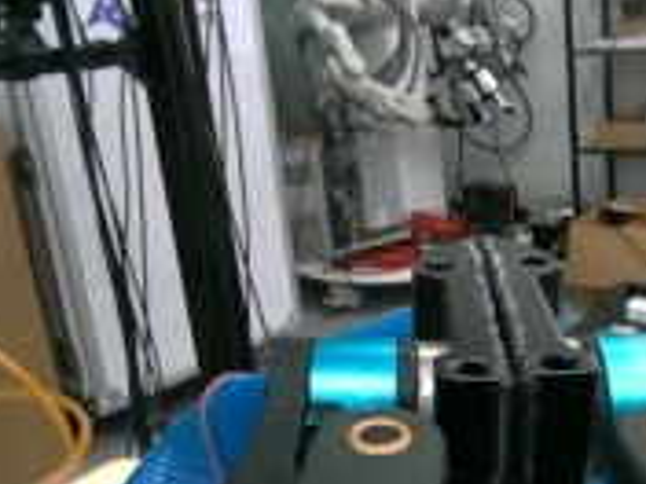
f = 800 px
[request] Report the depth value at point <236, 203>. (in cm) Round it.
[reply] 158cm.
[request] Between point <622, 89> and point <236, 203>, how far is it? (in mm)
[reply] Looks like 2281mm.
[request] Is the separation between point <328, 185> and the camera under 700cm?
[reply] Yep
